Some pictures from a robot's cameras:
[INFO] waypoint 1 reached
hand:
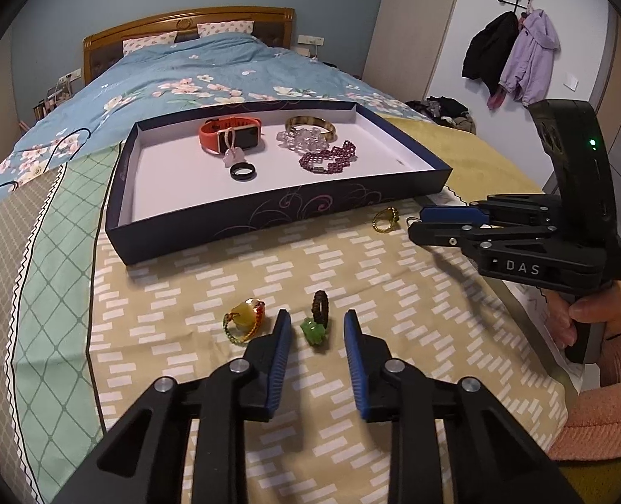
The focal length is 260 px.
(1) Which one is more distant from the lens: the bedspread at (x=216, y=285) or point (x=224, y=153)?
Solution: point (x=224, y=153)
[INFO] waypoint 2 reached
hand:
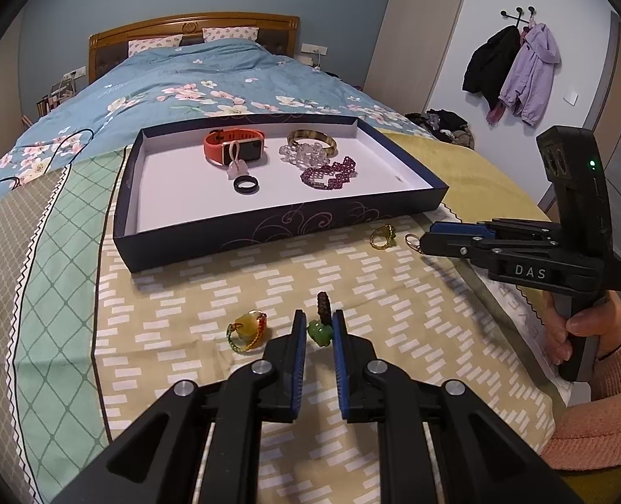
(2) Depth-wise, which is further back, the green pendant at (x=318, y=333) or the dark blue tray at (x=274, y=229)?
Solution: the dark blue tray
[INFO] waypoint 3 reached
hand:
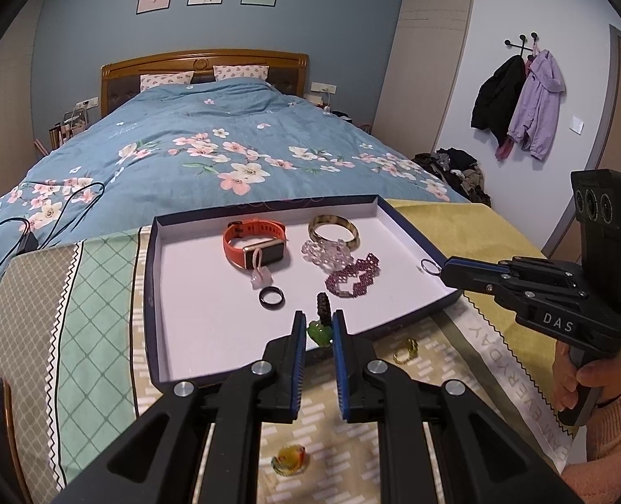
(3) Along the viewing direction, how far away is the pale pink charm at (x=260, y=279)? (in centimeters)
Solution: 22.9 centimeters
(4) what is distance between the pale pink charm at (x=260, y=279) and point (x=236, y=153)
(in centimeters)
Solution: 52.0 centimeters
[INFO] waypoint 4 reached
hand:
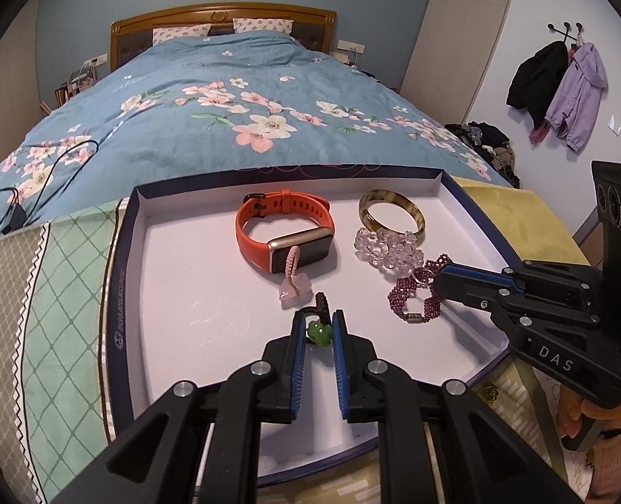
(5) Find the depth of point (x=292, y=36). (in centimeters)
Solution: 141.5 centimeters
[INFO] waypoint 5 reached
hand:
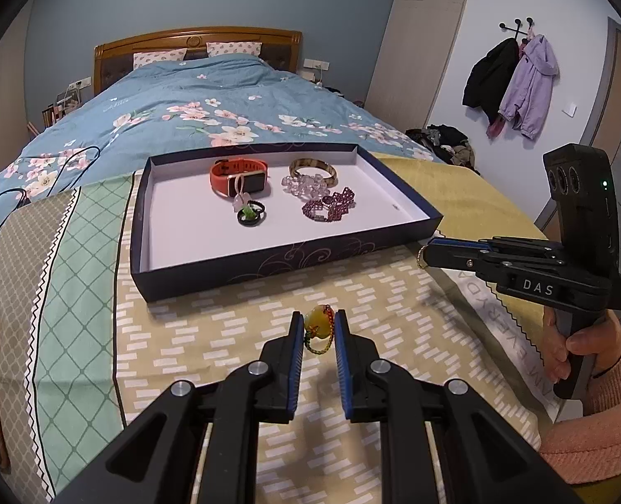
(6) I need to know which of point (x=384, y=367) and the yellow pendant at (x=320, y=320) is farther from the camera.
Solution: the yellow pendant at (x=320, y=320)
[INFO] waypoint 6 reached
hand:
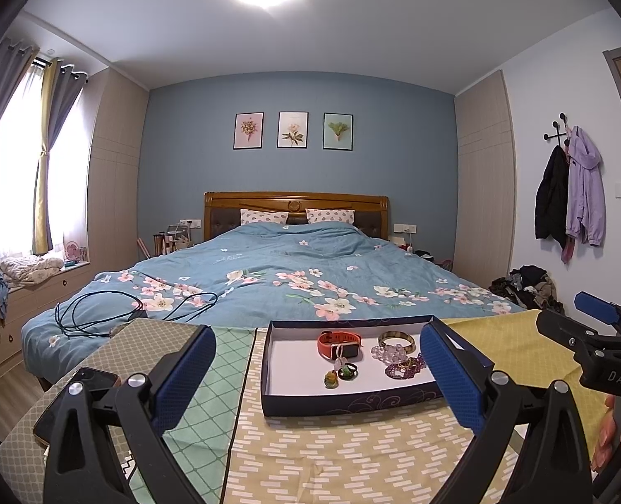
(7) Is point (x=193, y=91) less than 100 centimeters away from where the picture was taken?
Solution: nope
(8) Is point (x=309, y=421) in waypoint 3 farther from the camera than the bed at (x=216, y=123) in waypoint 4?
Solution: nope
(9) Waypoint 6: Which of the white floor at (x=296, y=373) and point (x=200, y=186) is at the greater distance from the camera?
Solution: point (x=200, y=186)
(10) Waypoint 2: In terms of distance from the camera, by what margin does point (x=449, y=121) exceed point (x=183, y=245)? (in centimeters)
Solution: 124.1 centimeters
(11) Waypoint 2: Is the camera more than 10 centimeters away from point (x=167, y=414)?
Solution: nope
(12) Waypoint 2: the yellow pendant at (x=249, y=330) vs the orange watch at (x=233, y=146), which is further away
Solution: the orange watch
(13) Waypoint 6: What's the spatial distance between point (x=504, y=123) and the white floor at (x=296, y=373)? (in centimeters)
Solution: 249.8 centimeters
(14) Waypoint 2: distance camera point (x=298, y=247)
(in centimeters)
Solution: 18.4 centimeters
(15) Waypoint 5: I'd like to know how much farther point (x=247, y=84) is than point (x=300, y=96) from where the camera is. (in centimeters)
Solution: 19.3 centimeters
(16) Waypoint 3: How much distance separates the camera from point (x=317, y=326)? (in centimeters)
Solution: 12.5 centimeters
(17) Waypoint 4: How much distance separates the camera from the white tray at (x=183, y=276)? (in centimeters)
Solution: 14.7 centimeters
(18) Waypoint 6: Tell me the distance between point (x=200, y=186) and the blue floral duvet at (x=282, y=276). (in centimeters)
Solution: 200.5 centimeters
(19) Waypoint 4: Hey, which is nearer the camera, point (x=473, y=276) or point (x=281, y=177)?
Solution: point (x=473, y=276)
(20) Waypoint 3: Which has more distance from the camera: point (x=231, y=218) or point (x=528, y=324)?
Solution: point (x=231, y=218)
